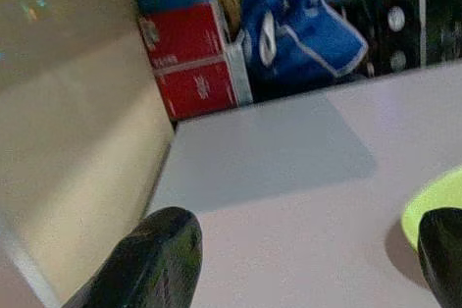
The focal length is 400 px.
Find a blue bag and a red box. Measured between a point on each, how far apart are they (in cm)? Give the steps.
Blue bag: at (297, 42), depth ≈ 84.5 cm
Red box: at (165, 29), depth ≈ 77.1 cm
Gap across the image ≈ 26.1 cm
Depth gap = 84.5 − 77.1 = 7.4 cm
Straight-line distance = √(gap across the image² + depth gap²) = √(26.1² + 7.4²) = 27.1 cm
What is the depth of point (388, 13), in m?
1.02
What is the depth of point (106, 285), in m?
0.07
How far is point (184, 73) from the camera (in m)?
0.80
